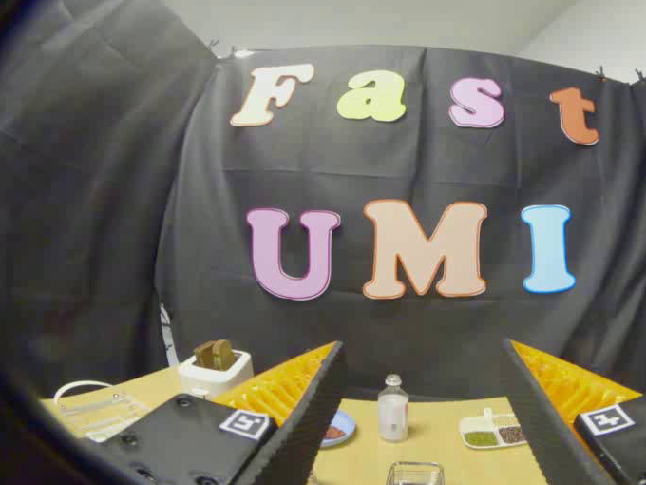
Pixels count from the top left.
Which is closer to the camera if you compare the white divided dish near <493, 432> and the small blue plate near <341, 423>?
the white divided dish
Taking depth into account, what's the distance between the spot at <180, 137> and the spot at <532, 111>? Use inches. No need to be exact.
approx. 57 in
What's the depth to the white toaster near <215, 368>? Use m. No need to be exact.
approx. 0.62 m
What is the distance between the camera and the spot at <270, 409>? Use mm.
approx. 99 mm
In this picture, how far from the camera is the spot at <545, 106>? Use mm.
approx. 838 mm
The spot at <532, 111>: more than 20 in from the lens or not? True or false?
true
